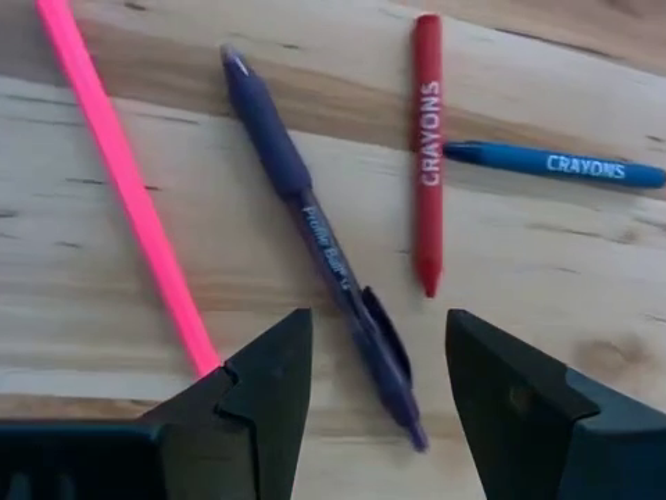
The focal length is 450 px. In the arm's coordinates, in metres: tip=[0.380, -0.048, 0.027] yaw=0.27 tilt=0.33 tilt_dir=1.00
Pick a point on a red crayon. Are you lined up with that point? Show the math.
Red crayon: at (428, 153)
Going straight down, the gripper lands at: (349, 299)
Error right in the picture ≈ 0.027 m
Error up in the picture ≈ 0.046 m
Picture right, in the arm's axes = (cos(yaw), sin(yaw)) = (cos(0.27), sin(0.27)) = (0.964, 0.267)
Picture up, in the arm's axes = (-sin(yaw), cos(yaw)) = (-0.267, 0.964)
Move = error right × picture right + error up × picture up = 0.027 × (0.964, 0.267) + 0.046 × (-0.267, 0.964) = (0.014, 0.052) m
Target = tip + move = (0.380, -0.048) + (0.014, 0.052) = (0.394, 0.004) m
Distance to move = √(0.014² + 0.052²) = 0.054 m
Lined up (within 0.02 m)? 0.054 ≥ 0.02, so no
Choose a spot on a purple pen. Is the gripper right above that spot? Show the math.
Purple pen: at (314, 238)
Going straight down, the gripper lands at: (349, 299)
Error right in the picture ≈ -0.011 m
Error up in the picture ≈ 0.021 m
Picture right, in the arm's axes = (cos(yaw), sin(yaw)) = (cos(0.27), sin(0.27)) = (0.964, 0.267)
Picture up, in the arm's axes = (-sin(yaw), cos(yaw)) = (-0.267, 0.964)
Move = error right × picture right + error up × picture up = -0.011 × (0.964, 0.267) + 0.021 × (-0.267, 0.964) = (-0.016, 0.017) m
Target = tip + move = (0.380, -0.048) + (-0.016, 0.017) = (0.364, -0.031) m
Distance to move = √((-0.016)² + 0.017²) = 0.023 m
Lined up (within 0.02 m)? 0.023 ≥ 0.02, so no
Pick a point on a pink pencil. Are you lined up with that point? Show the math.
Pink pencil: at (121, 181)
Going straight down, the gripper lands at: (349, 299)
Error right in the picture ≈ -0.065 m
Error up in the picture ≈ 0.038 m
Picture right, in the arm's axes = (cos(yaw), sin(yaw)) = (cos(0.27), sin(0.27)) = (0.964, 0.267)
Picture up, in the arm's axes = (-sin(yaw), cos(yaw)) = (-0.267, 0.964)
Move = error right × picture right + error up × picture up = -0.065 × (0.964, 0.267) + 0.038 × (-0.267, 0.964) = (-0.073, 0.019) m
Target = tip + move = (0.380, -0.048) + (-0.073, 0.019) = (0.307, -0.029) m
Distance to move = √((-0.073)² + 0.019²) = 0.075 m
Lined up (within 0.02 m)? 0.075 ≥ 0.02, so no
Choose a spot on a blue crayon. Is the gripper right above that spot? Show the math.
Blue crayon: at (558, 165)
Going straight down, the gripper lands at: (349, 299)
Error right in the picture ≈ 0.074 m
Error up in the picture ≈ 0.043 m
Picture right, in the arm's axes = (cos(yaw), sin(yaw)) = (cos(0.27), sin(0.27)) = (0.964, 0.267)
Picture up, in the arm's axes = (-sin(yaw), cos(yaw)) = (-0.267, 0.964)
Move = error right × picture right + error up × picture up = 0.074 × (0.964, 0.267) + 0.043 × (-0.267, 0.964) = (0.060, 0.061) m
Target = tip + move = (0.380, -0.048) + (0.060, 0.061) = (0.440, 0.013) m
Distance to move = √(0.060² + 0.061²) = 0.086 m
Lined up (within 0.02 m)? 0.086 ≥ 0.02, so no
